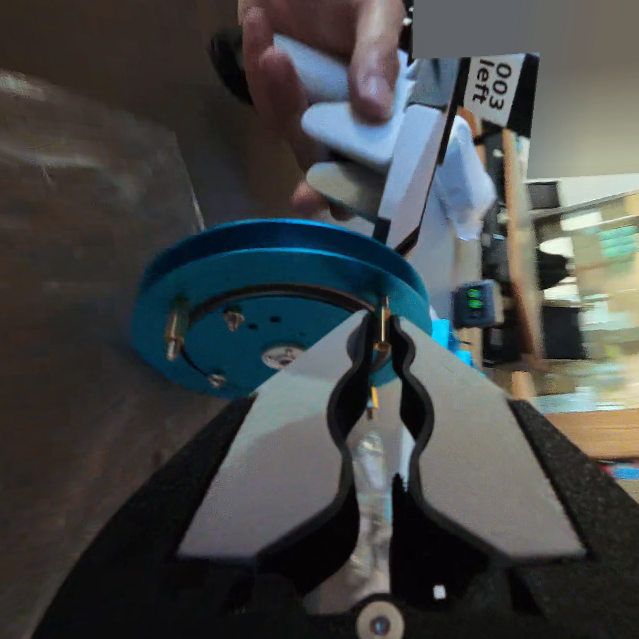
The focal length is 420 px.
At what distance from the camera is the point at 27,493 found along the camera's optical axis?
15.0cm

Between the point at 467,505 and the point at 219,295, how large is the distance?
0.107 meters

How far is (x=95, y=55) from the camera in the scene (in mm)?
211

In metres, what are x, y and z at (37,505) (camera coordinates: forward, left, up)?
(0.152, 0.092, -0.063)

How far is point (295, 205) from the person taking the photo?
8.27 inches

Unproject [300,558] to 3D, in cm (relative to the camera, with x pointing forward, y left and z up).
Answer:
(6.5, 0.2, -3.9)

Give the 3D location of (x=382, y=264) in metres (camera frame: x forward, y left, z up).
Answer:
(0.142, -0.023, 0.018)

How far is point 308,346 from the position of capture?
6.79 inches

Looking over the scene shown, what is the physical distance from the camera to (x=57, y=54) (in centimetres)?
19.6

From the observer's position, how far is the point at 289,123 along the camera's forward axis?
231 millimetres

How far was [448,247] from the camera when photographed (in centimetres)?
67.6

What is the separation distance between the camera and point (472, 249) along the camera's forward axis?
84.3 cm

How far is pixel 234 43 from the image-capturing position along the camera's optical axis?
0.248 m
